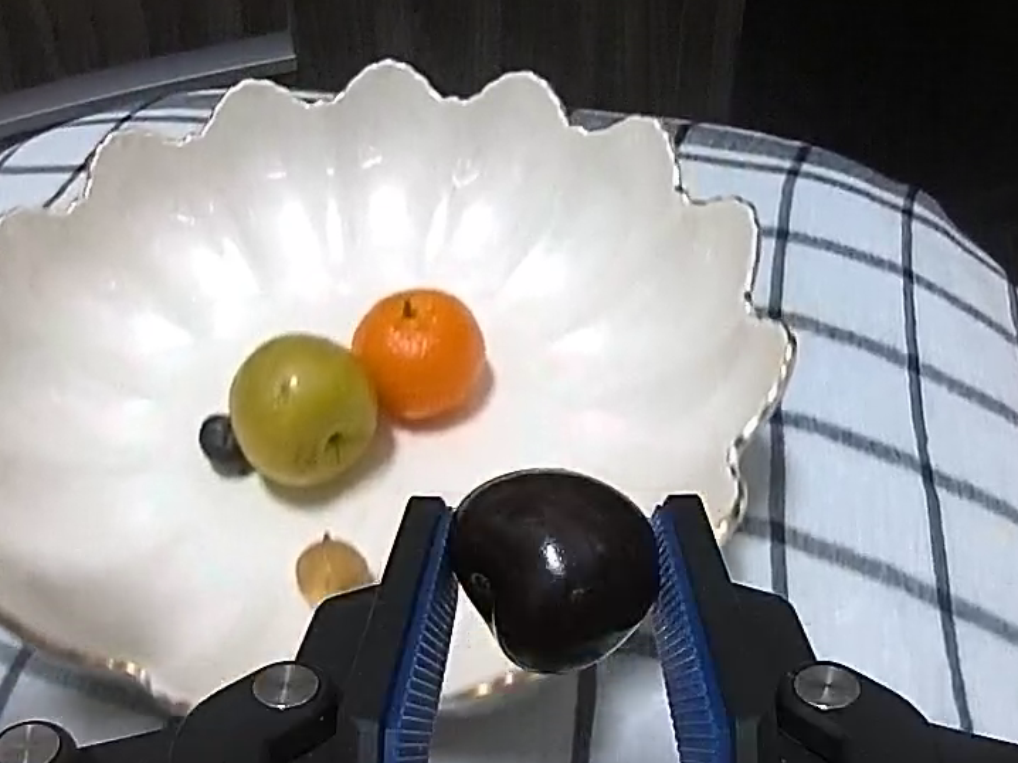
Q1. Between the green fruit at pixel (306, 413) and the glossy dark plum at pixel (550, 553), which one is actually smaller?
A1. The glossy dark plum.

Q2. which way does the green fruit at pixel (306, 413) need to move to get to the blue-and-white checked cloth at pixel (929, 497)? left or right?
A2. Right.

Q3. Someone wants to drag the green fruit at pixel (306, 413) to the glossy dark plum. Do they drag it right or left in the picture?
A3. Right.

